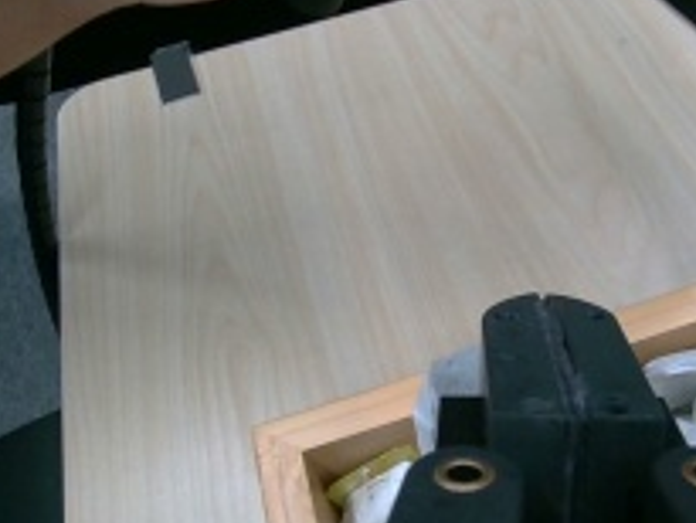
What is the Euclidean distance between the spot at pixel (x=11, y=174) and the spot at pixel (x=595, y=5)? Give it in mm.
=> My estimate is 1239 millimetres.
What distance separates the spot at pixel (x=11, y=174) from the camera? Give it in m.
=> Approximately 1.42 metres.
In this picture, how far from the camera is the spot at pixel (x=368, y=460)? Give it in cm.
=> The camera is 21 centimetres from the spot at pixel (x=368, y=460).
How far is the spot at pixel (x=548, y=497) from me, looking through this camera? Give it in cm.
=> Looks like 8 centimetres.
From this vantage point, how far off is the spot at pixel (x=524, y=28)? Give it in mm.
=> The camera is 407 millimetres from the spot at pixel (x=524, y=28).
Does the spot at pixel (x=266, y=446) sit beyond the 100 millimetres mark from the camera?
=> Yes
